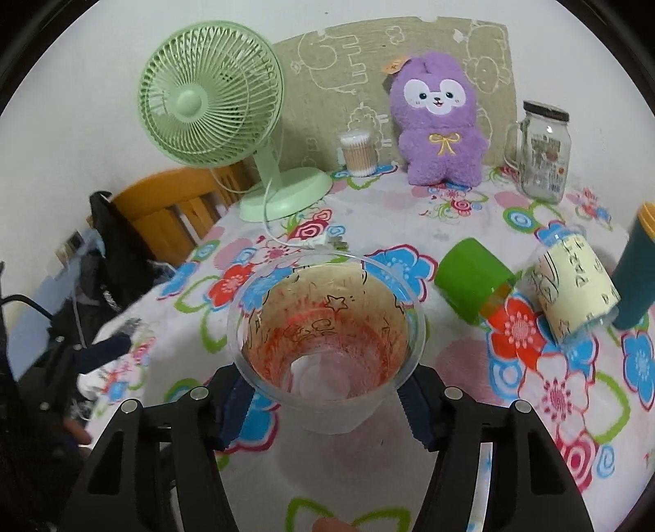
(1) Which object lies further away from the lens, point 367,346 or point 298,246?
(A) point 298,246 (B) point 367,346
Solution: (A) point 298,246
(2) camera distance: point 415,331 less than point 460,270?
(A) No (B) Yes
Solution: (B) Yes
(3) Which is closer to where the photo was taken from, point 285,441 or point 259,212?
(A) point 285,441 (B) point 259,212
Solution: (A) point 285,441
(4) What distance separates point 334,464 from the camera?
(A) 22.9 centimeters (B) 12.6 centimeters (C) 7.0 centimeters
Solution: (B) 12.6 centimeters
